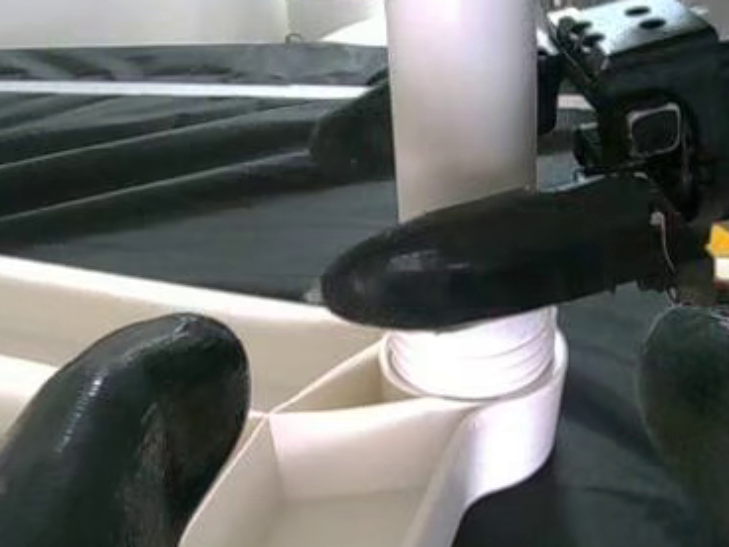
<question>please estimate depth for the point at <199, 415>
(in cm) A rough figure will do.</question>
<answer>8 cm</answer>
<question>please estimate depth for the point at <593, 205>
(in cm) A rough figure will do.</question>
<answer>17 cm</answer>
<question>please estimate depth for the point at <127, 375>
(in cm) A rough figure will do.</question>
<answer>8 cm</answer>
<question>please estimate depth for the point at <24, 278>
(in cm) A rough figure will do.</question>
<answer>32 cm</answer>
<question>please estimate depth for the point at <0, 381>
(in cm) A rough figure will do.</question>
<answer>27 cm</answer>
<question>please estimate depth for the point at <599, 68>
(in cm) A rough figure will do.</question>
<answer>19 cm</answer>
